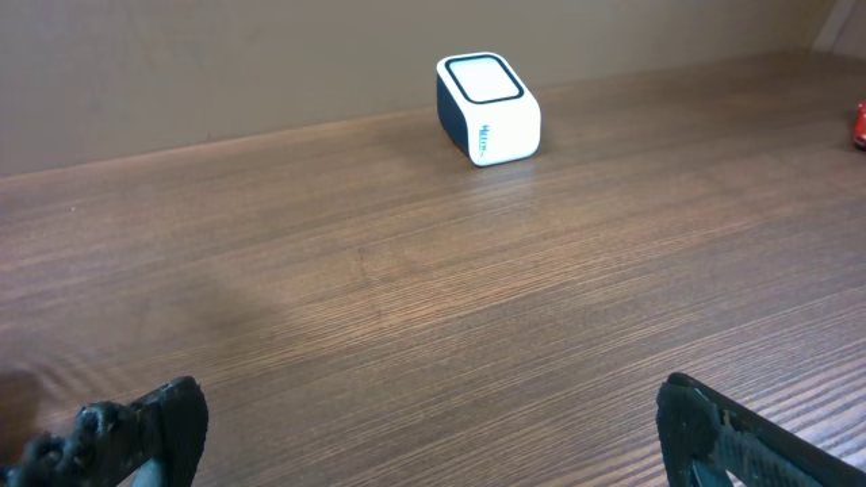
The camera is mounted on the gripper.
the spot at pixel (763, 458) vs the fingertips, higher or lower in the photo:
Lower
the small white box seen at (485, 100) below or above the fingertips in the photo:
Above
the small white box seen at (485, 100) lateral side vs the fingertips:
Right
